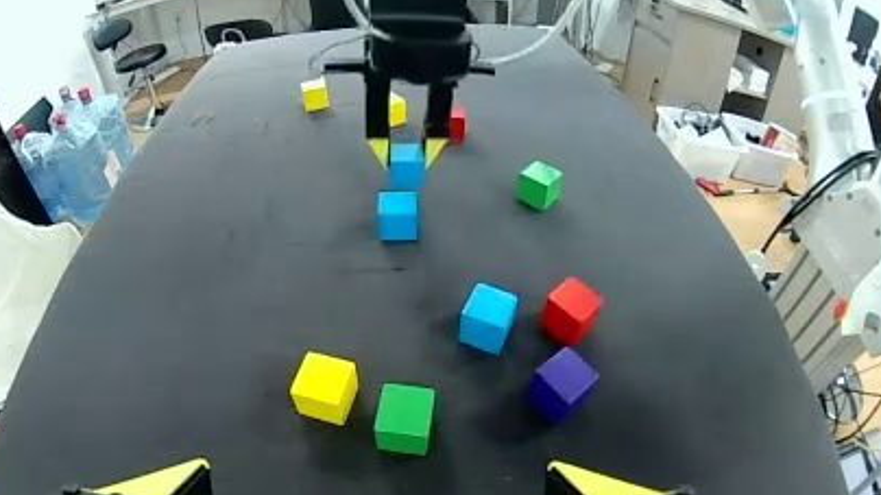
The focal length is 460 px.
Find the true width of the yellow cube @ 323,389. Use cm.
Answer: 3.6 centimeters
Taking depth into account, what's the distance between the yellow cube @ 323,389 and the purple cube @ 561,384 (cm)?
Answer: 13.9 centimeters
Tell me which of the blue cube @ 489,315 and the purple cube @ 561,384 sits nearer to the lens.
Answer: the purple cube
